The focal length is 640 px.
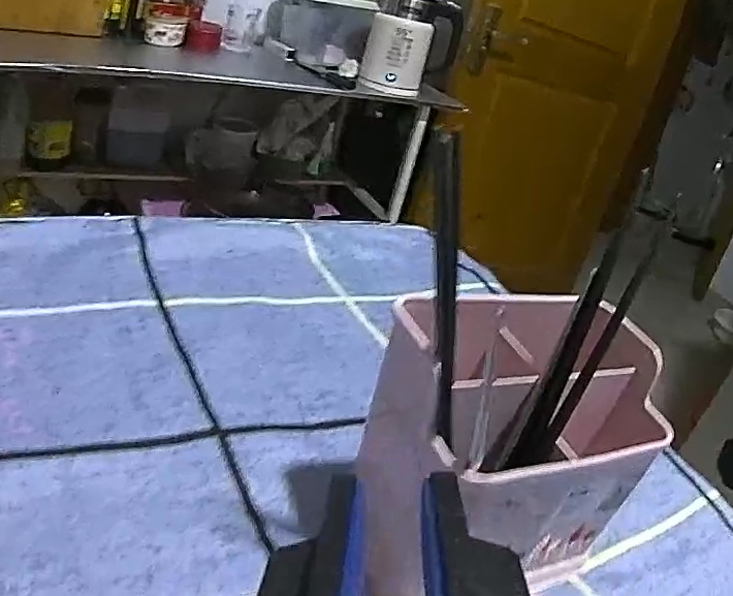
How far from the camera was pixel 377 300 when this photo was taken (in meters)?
0.583

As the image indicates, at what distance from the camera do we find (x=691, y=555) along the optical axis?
374 millimetres

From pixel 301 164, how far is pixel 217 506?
145.3 cm

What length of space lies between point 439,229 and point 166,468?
21.6cm

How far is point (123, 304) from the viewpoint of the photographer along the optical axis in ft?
1.548

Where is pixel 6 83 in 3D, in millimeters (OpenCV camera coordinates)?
(-809, -490, 1208)

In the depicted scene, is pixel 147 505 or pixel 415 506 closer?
pixel 415 506

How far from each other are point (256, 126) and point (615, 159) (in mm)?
1198

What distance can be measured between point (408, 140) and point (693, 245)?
284.3cm

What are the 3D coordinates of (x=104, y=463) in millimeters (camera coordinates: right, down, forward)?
(-150, 93, 333)

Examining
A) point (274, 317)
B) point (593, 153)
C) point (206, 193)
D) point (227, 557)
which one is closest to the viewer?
point (227, 557)

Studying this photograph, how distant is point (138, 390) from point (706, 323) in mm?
2872

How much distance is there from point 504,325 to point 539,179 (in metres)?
1.653

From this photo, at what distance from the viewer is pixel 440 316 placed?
252mm

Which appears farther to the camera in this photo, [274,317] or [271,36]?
[271,36]

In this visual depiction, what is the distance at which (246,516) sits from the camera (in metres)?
0.332

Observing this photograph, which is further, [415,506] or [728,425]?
[728,425]

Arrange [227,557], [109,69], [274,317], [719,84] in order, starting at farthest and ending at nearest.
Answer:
[719,84], [109,69], [274,317], [227,557]

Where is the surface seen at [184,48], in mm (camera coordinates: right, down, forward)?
(-434, -595, 1388)

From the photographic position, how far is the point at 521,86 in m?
1.652

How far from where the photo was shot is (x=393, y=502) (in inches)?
11.79

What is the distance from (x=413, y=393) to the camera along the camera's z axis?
0.281 metres

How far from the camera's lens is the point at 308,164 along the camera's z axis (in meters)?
1.713
